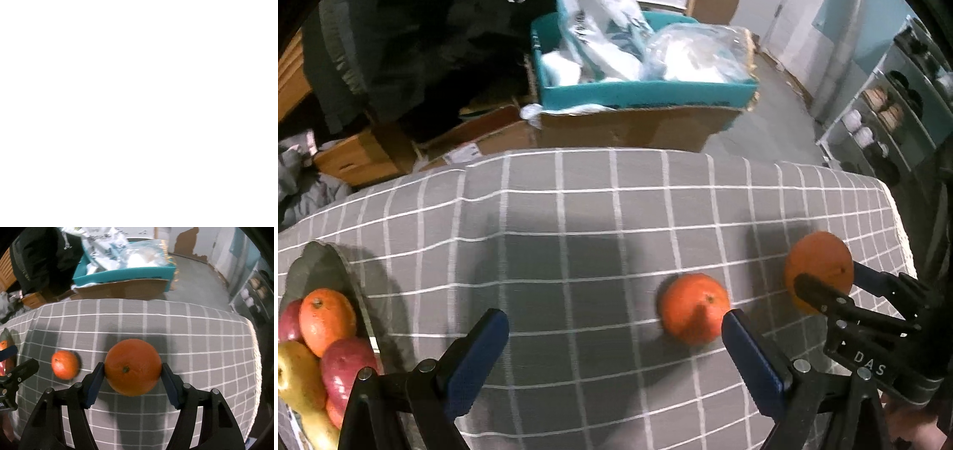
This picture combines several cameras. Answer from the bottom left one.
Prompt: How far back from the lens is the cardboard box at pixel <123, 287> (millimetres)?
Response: Around 333 millimetres.

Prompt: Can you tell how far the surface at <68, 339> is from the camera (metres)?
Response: The surface at <68, 339> sits about 0.170 metres away.

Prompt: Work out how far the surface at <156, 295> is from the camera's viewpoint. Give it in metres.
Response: The depth is 0.396 metres.

